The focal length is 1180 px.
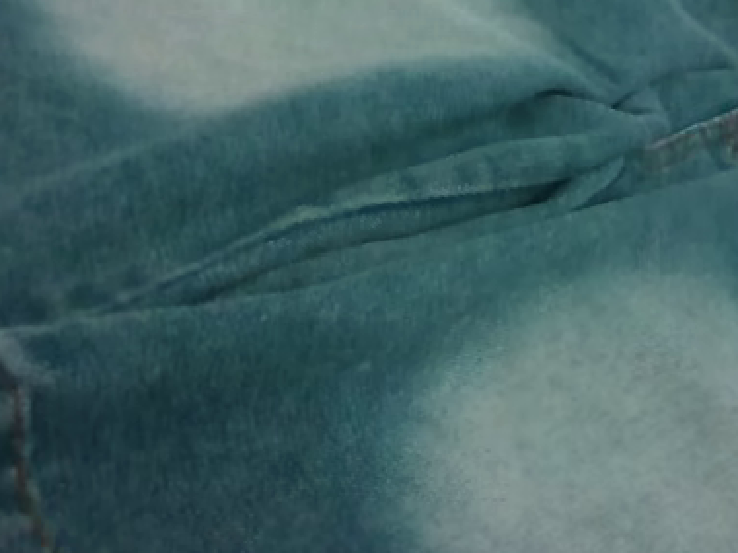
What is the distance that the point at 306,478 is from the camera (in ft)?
0.743

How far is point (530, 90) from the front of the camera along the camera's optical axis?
0.330 metres

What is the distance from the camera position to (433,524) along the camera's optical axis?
0.237 meters

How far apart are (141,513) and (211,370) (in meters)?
0.029

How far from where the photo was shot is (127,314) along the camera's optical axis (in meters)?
0.211

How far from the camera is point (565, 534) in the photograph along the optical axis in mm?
252

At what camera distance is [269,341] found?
0.229 m

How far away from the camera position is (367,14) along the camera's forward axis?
13.18 inches

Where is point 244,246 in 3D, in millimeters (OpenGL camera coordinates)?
(-26, 6, -250)

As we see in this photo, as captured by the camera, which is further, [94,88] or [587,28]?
[587,28]

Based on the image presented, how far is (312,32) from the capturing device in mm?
321

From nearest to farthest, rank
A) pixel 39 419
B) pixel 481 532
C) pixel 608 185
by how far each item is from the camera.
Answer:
pixel 39 419 → pixel 481 532 → pixel 608 185

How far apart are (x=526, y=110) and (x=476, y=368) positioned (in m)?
0.095

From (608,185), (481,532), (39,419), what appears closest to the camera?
(39,419)

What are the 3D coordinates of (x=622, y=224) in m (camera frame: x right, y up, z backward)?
(0.068, 0.014, -0.316)

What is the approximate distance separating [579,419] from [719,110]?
15.6cm

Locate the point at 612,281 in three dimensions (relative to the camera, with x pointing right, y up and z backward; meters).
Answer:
(0.062, -0.001, -0.305)

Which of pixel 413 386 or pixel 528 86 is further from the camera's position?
pixel 528 86

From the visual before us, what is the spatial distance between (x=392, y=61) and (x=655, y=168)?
8.7 cm

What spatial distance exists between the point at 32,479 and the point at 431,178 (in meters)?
0.128

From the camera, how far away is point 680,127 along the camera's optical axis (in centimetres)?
36.9

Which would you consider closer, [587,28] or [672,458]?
[672,458]

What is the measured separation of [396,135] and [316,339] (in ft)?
0.253
